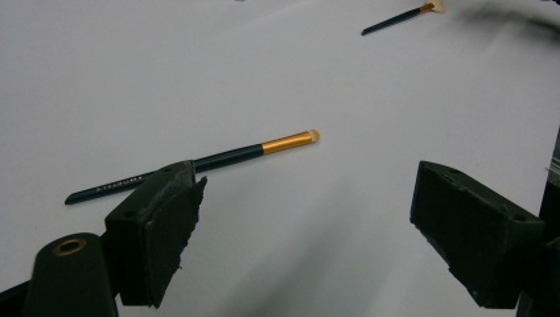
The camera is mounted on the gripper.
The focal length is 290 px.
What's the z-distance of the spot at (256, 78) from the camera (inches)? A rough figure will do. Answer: Looks like 9 inches.
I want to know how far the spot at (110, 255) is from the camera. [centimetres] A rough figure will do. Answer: The depth is 6 centimetres.
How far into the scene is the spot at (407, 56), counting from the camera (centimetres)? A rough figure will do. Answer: Roughly 29 centimetres from the viewpoint.
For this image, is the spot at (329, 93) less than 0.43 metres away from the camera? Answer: yes
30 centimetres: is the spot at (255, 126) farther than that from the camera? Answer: no
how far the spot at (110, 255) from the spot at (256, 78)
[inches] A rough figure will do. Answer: Best guess: 7 inches.
